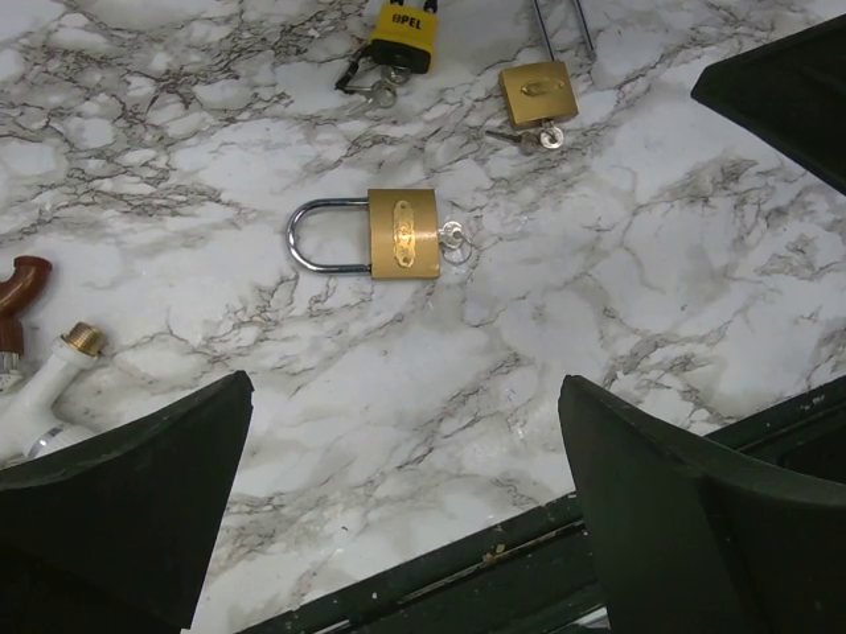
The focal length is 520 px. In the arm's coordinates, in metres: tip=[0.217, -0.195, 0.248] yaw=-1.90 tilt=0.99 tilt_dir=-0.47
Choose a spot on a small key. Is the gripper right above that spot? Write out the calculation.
Small key: pixel (454, 241)
Going straight down, the gripper lands at: (351, 382)
Offset right in the picture ≈ 0.077 m
Offset up in the picture ≈ 0.109 m
Picture right, in the arm's axes = (cos(yaw), sin(yaw)) = (cos(-1.90), sin(-1.90)) = (-0.323, -0.946)
Picture up, in the arm's axes = (-sin(yaw), cos(yaw)) = (0.946, -0.323)
Move = offset right × picture right + offset up × picture up = 0.077 × (-0.323, -0.946) + 0.109 × (0.946, -0.323) = (0.078, -0.108) m
New position = tip + move = (0.217, -0.195) + (0.078, -0.108) = (0.295, -0.303) m
Length of the move = √(0.078² + (-0.108)²) = 0.133 m
Lined up (within 0.02 m)? 0.133 ≥ 0.02, so no
